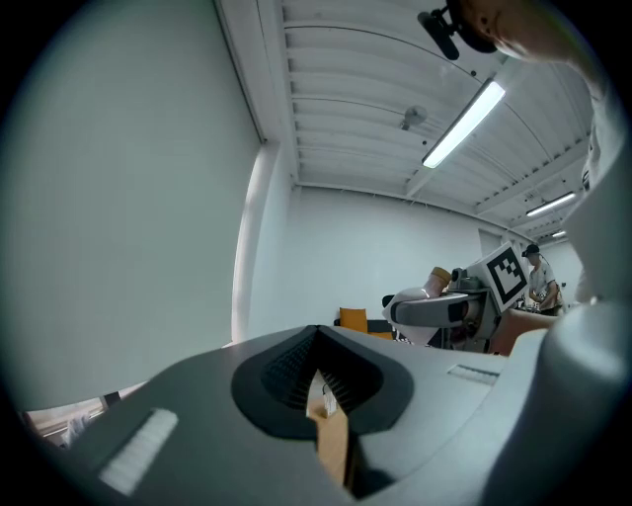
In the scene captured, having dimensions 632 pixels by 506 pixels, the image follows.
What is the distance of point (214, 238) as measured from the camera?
0.874m

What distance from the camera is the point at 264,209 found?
1258 mm

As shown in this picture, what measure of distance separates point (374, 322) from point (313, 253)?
138.6cm

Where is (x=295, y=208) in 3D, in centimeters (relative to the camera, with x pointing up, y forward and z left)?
(73.3, 239.6, 31.4)

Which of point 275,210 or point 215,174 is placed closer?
point 215,174

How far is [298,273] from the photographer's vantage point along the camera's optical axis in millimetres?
2192

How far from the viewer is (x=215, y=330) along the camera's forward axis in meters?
0.860

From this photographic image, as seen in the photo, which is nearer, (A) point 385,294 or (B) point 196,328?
(B) point 196,328

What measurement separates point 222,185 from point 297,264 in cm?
152.9

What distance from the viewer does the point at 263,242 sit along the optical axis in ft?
4.290

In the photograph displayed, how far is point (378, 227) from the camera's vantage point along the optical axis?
2.356 m

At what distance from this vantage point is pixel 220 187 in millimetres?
874

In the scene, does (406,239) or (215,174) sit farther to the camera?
(406,239)

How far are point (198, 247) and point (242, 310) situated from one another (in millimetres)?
609

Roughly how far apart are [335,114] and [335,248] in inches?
70.00

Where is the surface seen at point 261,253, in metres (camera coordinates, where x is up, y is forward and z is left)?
(-0.012, 1.284, 0.477)

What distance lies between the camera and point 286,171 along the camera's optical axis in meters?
1.880
